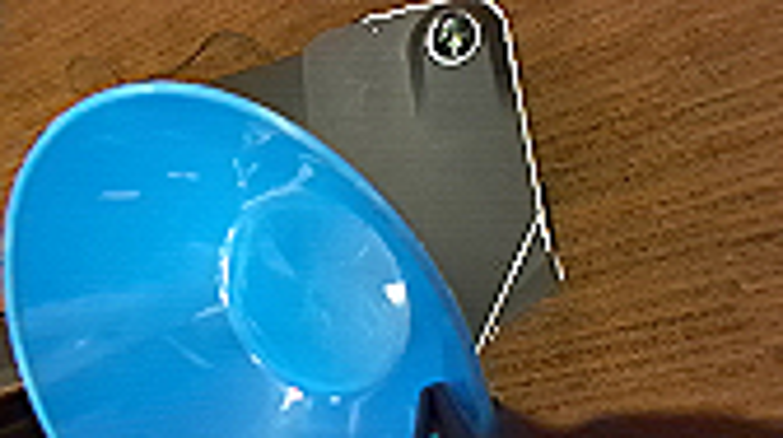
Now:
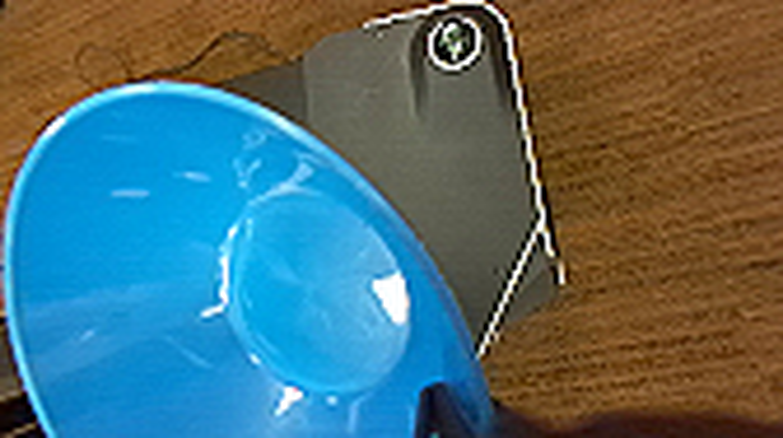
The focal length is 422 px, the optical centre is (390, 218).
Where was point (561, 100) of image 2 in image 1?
[550, 85]
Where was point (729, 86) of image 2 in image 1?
[715, 62]
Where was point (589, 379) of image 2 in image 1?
[594, 361]
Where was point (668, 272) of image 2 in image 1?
[667, 250]
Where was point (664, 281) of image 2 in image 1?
[663, 259]
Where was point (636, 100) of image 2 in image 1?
[624, 81]
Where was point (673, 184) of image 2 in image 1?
[666, 162]
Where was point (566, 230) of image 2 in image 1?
[563, 214]
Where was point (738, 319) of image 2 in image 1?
[739, 292]
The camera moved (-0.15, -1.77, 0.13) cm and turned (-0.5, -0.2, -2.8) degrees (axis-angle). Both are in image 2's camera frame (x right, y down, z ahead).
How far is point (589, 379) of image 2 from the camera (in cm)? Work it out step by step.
In image 1: (594, 361)
Lens distortion: small
Corrected for the turn = (594, 361) rotated by (0.5, 0.2, 2.8) degrees = (588, 367)
Shift in y = 367 - 379 = -12 px
Pixels from centre = 367 - 218 = 149 px
Depth = (focal length × move down - pixels from centre × move ahead) / shift = (422 × (-1.77) - 149 × 0.13) / (-12) = (-746.94 - 19.37) / (-12) = -766.31 / (-12) = 63.9 cm
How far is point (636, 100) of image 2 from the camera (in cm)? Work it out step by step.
In image 1: (624, 81)
Lens distortion: small
Corrected for the turn = (624, 81) rotated by (0.5, 0.2, 2.8) degrees = (633, 88)
Shift in y = 88 - 100 = -12 px
Pixels from centre = 88 - 218 = -130 px
Depth = (focal length × move down - pixels from centre × move ahead) / shift = (422 × (-1.77) - (-130) × 0.13) / (-12) = (-746.94 - (-16.9)) / (-12) = -730.04 / (-12) = 60.8 cm
